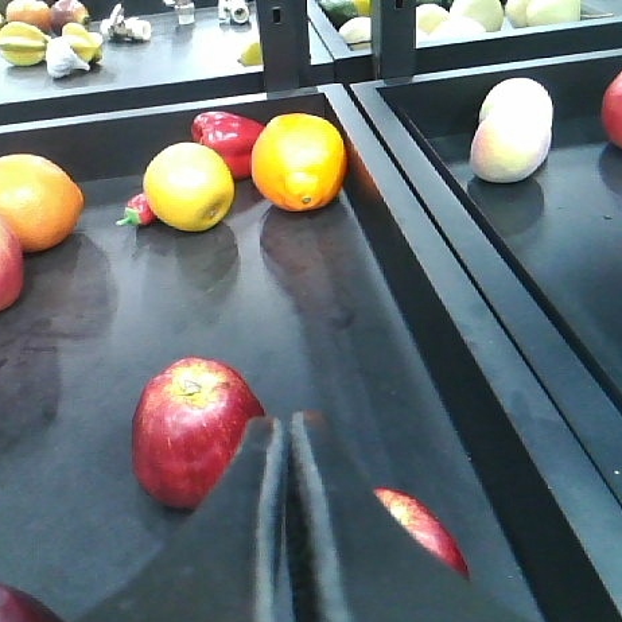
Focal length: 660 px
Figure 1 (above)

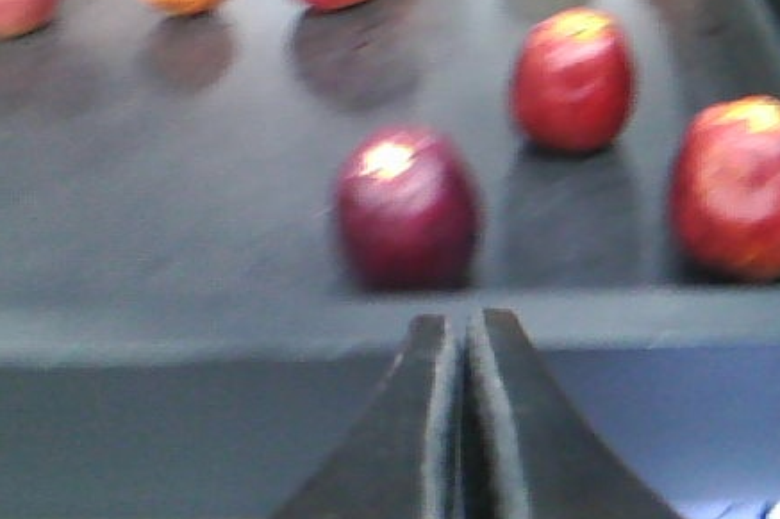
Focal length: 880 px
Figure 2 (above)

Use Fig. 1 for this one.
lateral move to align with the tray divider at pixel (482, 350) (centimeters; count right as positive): 11.5
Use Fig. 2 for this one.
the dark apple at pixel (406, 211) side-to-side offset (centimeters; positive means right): -1.9
